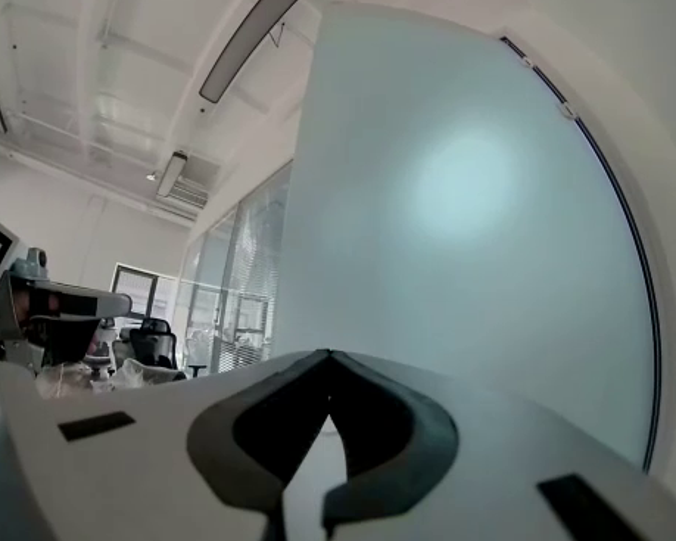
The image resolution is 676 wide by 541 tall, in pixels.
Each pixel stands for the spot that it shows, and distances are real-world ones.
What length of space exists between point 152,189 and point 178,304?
2.185 m

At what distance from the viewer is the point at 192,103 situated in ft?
6.778

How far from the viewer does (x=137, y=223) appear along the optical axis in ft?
10.609

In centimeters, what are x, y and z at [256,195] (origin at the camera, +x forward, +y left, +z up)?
(194.8, 77.1, 69.8)

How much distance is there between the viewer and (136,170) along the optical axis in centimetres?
297.1

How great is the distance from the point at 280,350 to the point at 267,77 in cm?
296.4

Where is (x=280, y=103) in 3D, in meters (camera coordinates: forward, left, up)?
(2.242, 0.720, 2.040)

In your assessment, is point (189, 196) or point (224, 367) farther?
point (189, 196)

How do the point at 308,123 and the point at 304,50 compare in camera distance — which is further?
the point at 304,50

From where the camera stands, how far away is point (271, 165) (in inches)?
72.37

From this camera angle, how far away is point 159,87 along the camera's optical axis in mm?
1748

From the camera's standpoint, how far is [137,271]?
131.66 inches

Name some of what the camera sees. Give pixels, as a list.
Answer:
- door (472, 229)

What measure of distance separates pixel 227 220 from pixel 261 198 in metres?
0.802

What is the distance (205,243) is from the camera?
2.831m

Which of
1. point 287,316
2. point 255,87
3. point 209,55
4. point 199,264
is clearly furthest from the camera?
point 199,264

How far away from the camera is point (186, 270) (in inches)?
131.63

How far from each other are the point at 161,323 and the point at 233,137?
8.910ft
